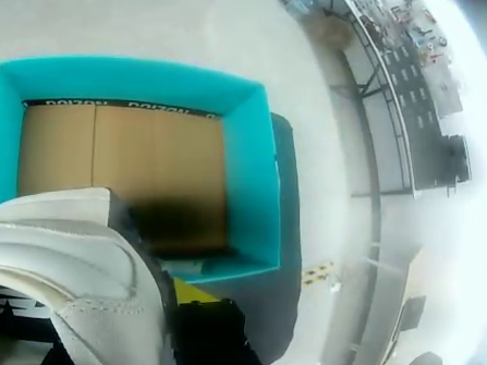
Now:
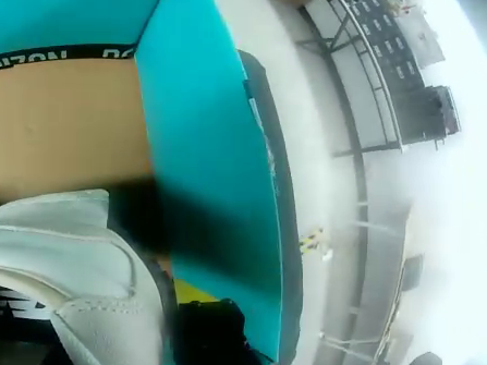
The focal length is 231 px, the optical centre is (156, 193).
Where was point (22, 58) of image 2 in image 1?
[163, 107]
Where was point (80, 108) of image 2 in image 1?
[192, 145]
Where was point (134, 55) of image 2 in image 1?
[222, 119]
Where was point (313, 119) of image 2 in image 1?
[337, 161]
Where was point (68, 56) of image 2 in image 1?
[188, 113]
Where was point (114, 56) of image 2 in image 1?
[212, 117]
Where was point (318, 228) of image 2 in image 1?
[330, 261]
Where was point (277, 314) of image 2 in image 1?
[279, 241]
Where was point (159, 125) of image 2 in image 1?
[233, 162]
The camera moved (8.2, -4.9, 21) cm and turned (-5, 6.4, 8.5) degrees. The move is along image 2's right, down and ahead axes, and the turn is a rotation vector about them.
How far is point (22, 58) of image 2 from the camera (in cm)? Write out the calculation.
Match in image 1: (163, 107)
Lens distortion: too large to triangulate
Depth by eye ~ 18.1 cm
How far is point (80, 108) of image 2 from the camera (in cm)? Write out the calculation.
Match in image 1: (192, 145)
Lens distortion: too large to triangulate
Depth by eye ~ 21.4 cm
